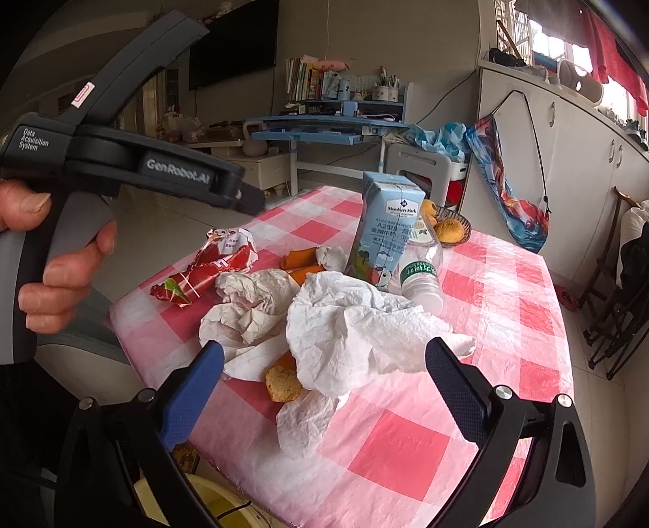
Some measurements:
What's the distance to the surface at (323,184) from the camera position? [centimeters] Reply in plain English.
The camera sees the surface at (323,184) at a depth of 165.8 centimeters.
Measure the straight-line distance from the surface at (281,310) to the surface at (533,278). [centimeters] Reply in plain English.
distance from the surface at (281,310) to the surface at (533,278) is roughly 36.6 centimeters
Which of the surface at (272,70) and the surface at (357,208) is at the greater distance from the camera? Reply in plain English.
Between the surface at (272,70) and the surface at (357,208), the object deeper in the scene is the surface at (272,70).
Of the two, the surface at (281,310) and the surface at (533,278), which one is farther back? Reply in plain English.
Between the surface at (281,310) and the surface at (533,278), the greater distance from the camera belongs to the surface at (533,278).
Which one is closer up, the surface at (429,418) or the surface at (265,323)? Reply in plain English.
Of the surface at (429,418) and the surface at (265,323), nearest the camera position is the surface at (429,418).
